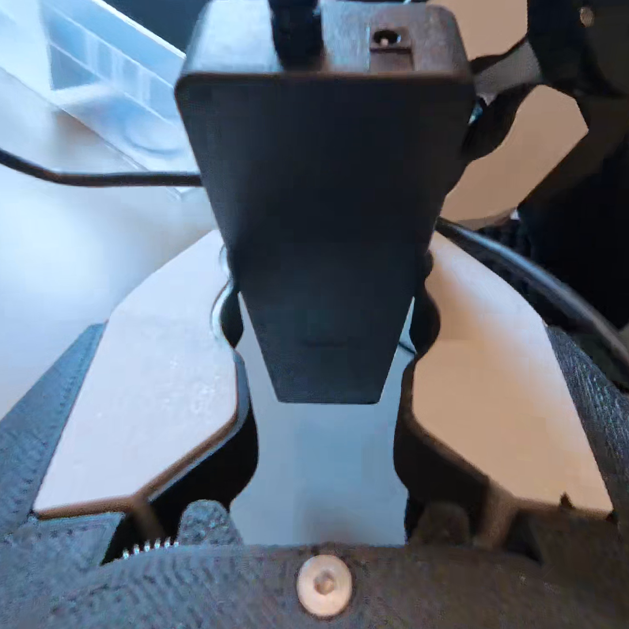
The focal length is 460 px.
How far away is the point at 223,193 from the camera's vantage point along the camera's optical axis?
0.087 m

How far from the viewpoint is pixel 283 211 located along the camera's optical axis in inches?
3.56

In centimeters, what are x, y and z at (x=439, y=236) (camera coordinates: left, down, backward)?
(-3.3, -2.1, -11.9)

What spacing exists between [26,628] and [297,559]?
27 millimetres

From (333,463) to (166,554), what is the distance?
0.641 feet

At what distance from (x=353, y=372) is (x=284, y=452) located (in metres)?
0.101

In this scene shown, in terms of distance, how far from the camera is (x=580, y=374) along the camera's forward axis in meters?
0.082

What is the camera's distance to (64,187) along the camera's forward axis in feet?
0.987

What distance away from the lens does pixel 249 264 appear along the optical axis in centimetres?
10.8

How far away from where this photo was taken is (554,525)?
62 mm

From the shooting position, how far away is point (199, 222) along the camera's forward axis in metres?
0.323

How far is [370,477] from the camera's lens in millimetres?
245

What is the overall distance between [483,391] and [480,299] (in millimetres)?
26

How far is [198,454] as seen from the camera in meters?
0.070

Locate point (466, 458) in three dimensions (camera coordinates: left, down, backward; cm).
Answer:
(-2.2, 2.0, -6.9)

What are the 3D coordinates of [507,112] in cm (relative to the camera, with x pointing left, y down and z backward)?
(-6.5, -6.8, -14.7)
